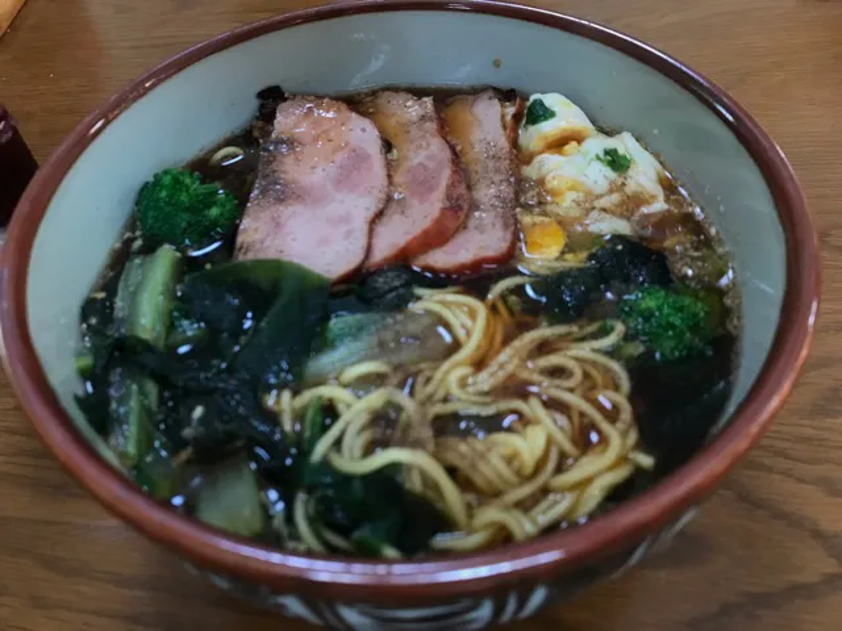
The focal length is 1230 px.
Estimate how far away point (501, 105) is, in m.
0.342
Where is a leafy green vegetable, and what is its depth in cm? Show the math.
Pixel: (123, 377)
Opposite edges: (120, 459), (162, 246)
Span in pixels = √((162 - 120)² + (459 - 246)²) = 217 px
True span ≈ 4.9 cm
Depth = focal length × true span / span in pixels = 1230 × 4.9 / 217 = 27.8 cm
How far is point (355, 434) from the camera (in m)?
0.274
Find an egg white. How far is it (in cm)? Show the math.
Pixel: (599, 179)
Opposite edges: (522, 170), (659, 183)
Span in pixels = √((659 - 522)² + (183 - 170)²) = 138 px
True span ≈ 3.6 cm
Depth = focal length × true span / span in pixels = 1230 × 3.6 / 138 = 32.1 cm
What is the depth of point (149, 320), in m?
0.287
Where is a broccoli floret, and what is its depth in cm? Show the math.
Pixel: (671, 321)
Opposite edges: (620, 310), (721, 331)
Span in pixels = √((721 - 620)² + (331 - 310)²) = 103 px
True span ≈ 2.4 cm
Depth = focal length × true span / span in pixels = 1230 × 2.4 / 103 = 28.7 cm
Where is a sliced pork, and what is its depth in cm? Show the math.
Pixel: (316, 188)
Opposite edges: (296, 262), (338, 101)
Span in pixels = √((338 - 296)² + (262 - 101)²) = 166 px
True span ≈ 4.3 cm
Depth = focal length × true span / span in pixels = 1230 × 4.3 / 166 = 31.9 cm
